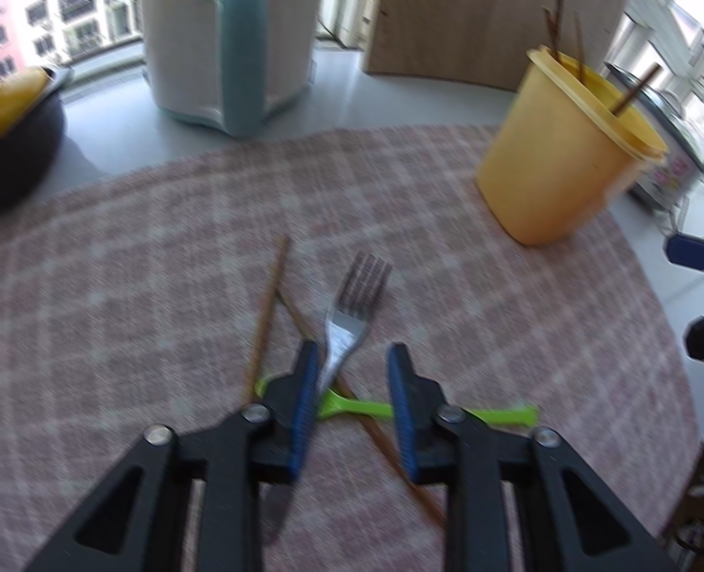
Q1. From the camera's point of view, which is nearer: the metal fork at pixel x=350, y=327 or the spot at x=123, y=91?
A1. The metal fork at pixel x=350, y=327.

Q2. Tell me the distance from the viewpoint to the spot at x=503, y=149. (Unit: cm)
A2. 22.3 cm.

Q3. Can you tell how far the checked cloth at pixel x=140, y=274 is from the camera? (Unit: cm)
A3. 17.5 cm.

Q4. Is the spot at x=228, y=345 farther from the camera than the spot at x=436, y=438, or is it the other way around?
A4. The spot at x=228, y=345.

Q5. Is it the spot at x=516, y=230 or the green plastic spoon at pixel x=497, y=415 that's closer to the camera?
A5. The green plastic spoon at pixel x=497, y=415.

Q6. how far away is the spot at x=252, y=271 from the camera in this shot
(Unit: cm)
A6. 19.3 cm.

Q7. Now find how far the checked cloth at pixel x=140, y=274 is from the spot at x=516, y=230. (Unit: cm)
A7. 28.4 cm.

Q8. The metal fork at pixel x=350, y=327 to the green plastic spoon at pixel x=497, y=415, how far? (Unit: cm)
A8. 10.8 cm.

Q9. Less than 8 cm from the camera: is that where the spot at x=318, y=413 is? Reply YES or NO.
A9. NO.

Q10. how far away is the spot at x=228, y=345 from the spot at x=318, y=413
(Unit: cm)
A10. 6.3 cm.

